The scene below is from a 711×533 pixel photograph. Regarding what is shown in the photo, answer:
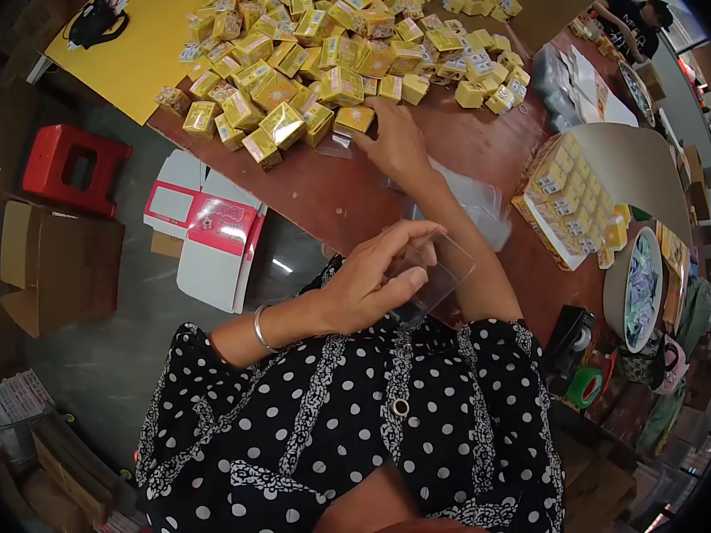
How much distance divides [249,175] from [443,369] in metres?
0.375

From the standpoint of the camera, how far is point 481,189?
1.301ft

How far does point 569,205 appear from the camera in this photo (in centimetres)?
36.7

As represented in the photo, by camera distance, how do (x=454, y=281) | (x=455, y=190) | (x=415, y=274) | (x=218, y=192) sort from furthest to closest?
(x=218, y=192), (x=455, y=190), (x=454, y=281), (x=415, y=274)

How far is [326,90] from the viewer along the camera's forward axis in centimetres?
31.6

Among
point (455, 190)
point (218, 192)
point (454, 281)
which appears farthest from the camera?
point (218, 192)

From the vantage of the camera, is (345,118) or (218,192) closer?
(345,118)

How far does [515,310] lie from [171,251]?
3.136ft

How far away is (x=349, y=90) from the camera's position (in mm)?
314

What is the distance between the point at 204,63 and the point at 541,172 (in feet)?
2.070

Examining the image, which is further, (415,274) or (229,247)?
(229,247)

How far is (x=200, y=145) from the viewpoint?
0.367m

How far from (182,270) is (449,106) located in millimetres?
891

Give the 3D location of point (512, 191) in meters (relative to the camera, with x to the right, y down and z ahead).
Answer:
(0.292, -0.135, 0.436)

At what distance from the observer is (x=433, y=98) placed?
0.416 meters

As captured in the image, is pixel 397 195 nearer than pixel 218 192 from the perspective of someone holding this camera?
Yes

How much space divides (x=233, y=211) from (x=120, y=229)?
0.677 m

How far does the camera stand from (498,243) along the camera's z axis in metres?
0.413

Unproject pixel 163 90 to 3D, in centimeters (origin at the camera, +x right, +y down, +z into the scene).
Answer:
(-32.5, -29.7, 30.9)

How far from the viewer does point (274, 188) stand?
387 mm

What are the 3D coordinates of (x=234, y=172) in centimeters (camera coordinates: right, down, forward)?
(-18.8, -14.5, 37.9)

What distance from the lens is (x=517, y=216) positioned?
1.430 feet

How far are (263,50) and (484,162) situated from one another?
0.412 meters
